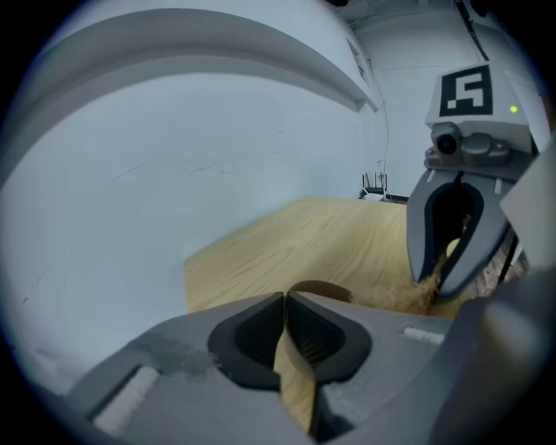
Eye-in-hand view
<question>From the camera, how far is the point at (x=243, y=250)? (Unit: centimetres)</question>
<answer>Depth: 34.2cm.</answer>
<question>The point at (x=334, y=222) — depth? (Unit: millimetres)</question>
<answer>It's about 356mm away.</answer>
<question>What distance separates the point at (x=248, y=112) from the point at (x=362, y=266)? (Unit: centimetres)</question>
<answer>The distance is about 59.2cm.</answer>
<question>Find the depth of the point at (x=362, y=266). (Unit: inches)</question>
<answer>Maybe 8.0in.</answer>
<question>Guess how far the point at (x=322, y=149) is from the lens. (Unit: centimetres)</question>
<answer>Estimated at 71.7cm.</answer>
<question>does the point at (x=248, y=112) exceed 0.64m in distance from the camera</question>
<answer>no</answer>
